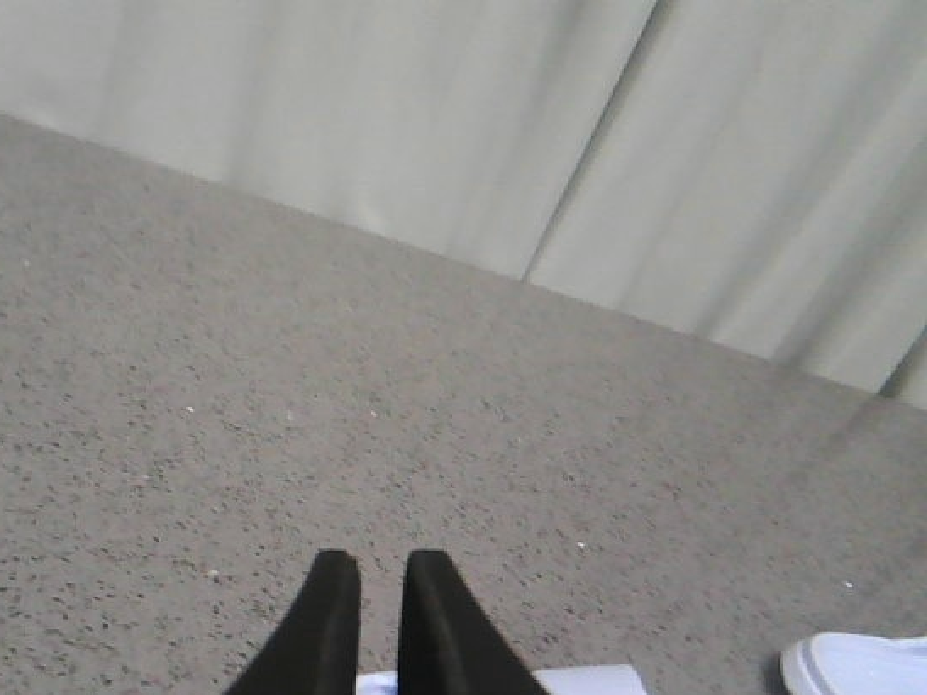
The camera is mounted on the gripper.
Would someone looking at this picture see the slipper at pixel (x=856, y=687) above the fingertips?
No.
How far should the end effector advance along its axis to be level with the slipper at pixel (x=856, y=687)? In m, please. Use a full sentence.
Along where the gripper points, the separation between its tips and the slipper at pixel (x=856, y=687) is 0.203 metres.
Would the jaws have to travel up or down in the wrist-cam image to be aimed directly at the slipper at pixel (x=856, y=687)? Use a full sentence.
Judging by the wrist camera, the tool tip reaches alignment with the slipper at pixel (x=856, y=687) by moving down.
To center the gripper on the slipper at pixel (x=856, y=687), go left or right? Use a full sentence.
Aligning the TCP with the slipper at pixel (x=856, y=687) requires a shift to the right.
